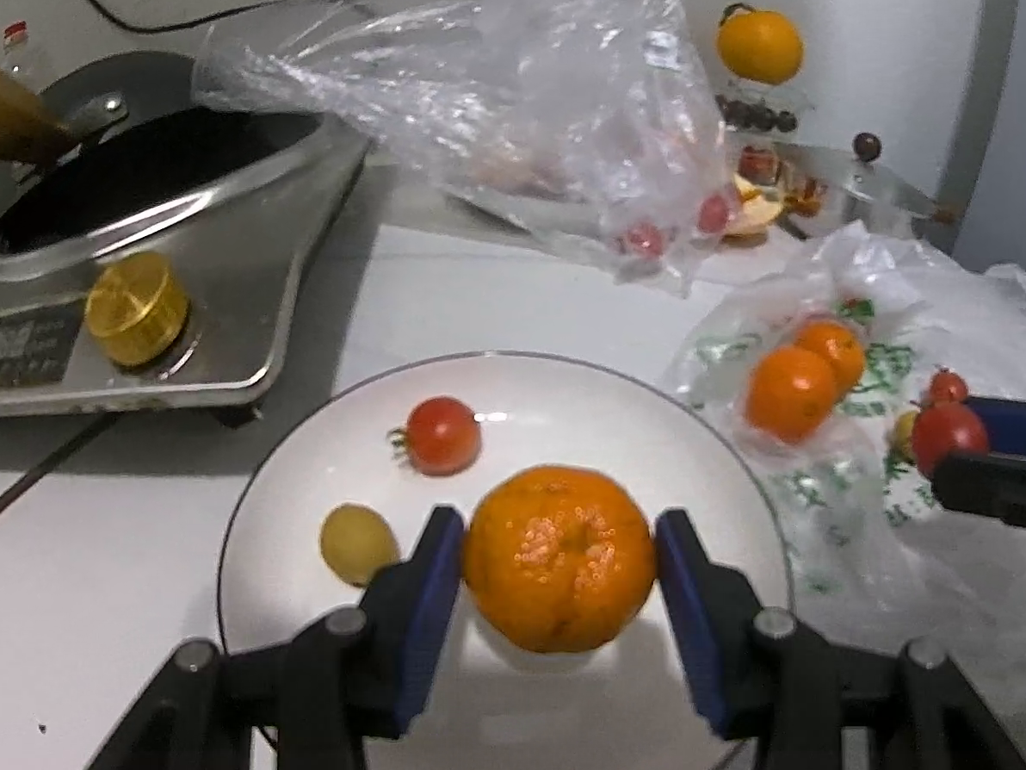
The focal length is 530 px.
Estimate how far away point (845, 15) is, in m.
0.521
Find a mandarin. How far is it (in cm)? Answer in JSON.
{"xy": [559, 559], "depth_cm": 10.3}
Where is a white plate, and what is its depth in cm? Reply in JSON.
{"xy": [472, 739], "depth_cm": 12.3}
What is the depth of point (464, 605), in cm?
15.6
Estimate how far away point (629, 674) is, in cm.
14.3
